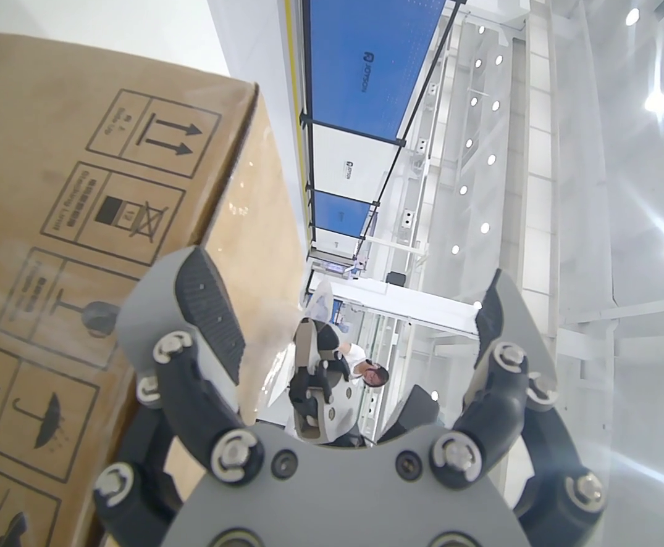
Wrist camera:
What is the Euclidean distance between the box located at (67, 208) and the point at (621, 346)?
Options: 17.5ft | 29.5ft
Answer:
17.5ft
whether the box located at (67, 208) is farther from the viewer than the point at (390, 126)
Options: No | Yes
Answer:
No
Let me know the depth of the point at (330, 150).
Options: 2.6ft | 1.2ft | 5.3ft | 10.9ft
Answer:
10.9ft
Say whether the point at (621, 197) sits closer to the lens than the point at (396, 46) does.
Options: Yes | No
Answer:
No
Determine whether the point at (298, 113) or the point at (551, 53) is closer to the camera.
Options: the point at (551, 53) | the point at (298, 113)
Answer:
the point at (298, 113)
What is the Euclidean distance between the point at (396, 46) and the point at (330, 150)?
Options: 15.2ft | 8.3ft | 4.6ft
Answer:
4.6ft
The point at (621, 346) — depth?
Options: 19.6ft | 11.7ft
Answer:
11.7ft
